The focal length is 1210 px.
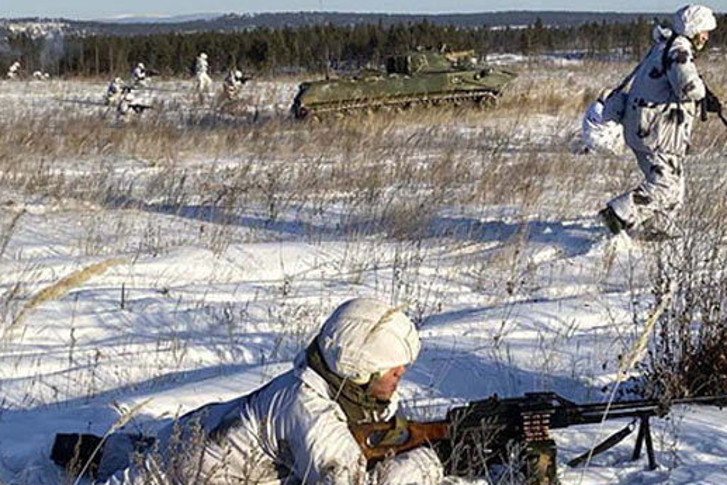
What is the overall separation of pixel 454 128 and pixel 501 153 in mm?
3885

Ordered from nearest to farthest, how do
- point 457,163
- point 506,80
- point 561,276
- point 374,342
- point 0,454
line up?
point 374,342
point 0,454
point 561,276
point 457,163
point 506,80

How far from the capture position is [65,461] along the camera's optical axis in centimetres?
440

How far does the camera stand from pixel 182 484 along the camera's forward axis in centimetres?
303

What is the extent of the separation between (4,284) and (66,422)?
2695 millimetres

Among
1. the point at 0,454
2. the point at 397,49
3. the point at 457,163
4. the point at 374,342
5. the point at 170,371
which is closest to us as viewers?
the point at 374,342

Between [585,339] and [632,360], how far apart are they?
3.07m

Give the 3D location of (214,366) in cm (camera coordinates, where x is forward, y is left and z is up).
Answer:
(602, 75, -62)

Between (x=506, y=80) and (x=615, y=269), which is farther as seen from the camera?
(x=506, y=80)

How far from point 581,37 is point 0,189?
39.0m

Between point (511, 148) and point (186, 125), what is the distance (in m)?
5.63

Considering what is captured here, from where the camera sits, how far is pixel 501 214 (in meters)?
9.79

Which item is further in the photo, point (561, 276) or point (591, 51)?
point (591, 51)

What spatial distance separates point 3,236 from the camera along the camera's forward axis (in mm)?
8630

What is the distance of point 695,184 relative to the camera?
397 inches

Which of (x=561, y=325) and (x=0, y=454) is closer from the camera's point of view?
(x=0, y=454)

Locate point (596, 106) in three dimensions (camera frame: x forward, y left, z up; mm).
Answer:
(14204, -2732, 1596)

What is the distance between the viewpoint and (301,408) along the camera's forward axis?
3.72m

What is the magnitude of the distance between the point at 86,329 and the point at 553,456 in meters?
3.43

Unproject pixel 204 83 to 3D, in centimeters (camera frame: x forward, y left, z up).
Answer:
(2475, 326, 326)

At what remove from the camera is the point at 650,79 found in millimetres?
8432

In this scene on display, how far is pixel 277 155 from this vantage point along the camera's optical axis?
14.2m

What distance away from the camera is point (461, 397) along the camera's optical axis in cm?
534
